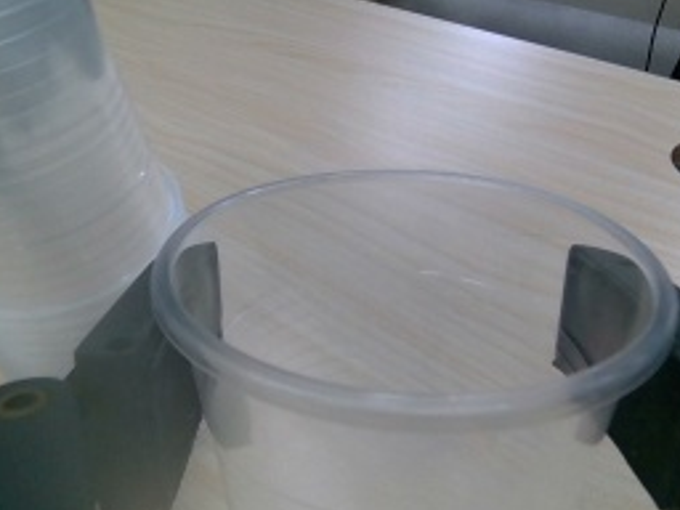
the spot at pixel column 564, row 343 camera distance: 11 cm
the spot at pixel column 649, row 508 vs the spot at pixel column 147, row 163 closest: the spot at pixel column 147, row 163
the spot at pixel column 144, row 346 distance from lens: 7 cm
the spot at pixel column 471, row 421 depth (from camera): 6 cm
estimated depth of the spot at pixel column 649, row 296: 8 cm
